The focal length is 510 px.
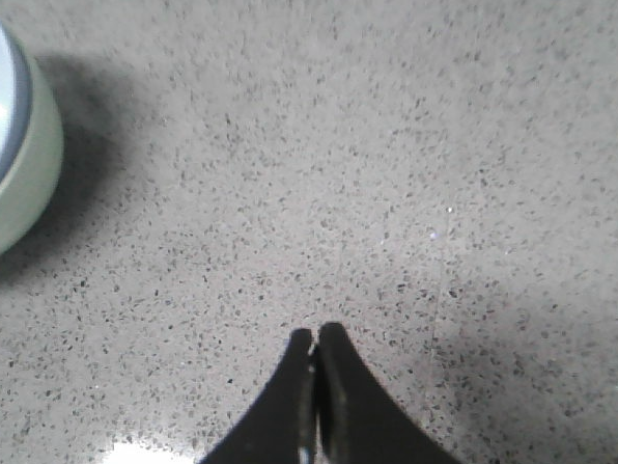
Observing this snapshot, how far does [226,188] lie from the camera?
25.5 centimetres

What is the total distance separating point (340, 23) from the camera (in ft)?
0.919

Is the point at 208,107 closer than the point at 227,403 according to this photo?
No

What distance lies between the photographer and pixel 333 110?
0.262 meters

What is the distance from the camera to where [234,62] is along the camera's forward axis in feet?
0.922

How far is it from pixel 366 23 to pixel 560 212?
141mm

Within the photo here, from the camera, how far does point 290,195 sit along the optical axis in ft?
0.813

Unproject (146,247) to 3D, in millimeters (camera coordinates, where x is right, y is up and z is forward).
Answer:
(-79, -8, 249)

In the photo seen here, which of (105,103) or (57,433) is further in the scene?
(105,103)

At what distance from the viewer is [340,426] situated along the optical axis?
75mm

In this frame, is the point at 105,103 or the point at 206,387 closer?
the point at 206,387

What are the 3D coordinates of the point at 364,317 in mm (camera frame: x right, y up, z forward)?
(24, -37, 222)

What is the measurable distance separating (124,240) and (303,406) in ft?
0.637

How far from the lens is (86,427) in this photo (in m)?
0.223

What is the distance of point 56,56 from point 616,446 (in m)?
0.337

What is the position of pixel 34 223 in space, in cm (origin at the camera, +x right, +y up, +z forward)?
(-13.9, 0.4, 26.3)

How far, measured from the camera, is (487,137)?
0.244 metres

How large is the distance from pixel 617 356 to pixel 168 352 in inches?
7.33

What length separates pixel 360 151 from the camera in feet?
0.824

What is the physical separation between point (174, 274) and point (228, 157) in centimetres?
6.5

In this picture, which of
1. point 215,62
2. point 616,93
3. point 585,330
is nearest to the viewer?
point 585,330

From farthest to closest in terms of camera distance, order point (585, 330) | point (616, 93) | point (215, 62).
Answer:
1. point (215, 62)
2. point (616, 93)
3. point (585, 330)

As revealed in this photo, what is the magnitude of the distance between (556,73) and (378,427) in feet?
0.769
